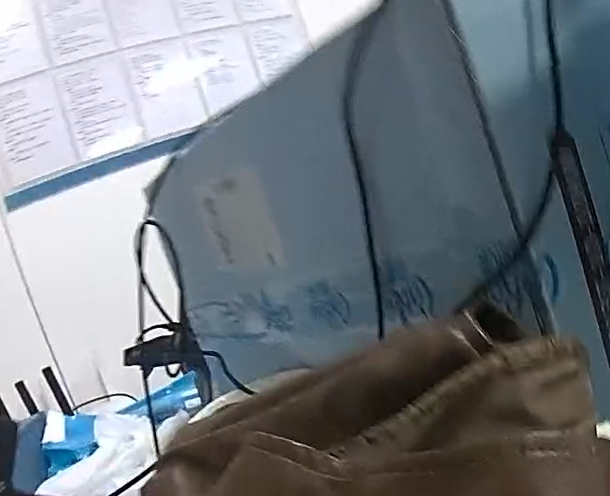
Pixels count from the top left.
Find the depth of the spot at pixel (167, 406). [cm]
75.5cm

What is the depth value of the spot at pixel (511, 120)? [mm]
271mm

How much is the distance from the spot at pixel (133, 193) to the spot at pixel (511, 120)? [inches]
76.5in

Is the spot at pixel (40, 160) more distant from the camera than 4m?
no

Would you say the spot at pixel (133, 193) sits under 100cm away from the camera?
no

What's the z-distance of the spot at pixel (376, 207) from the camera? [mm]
349mm

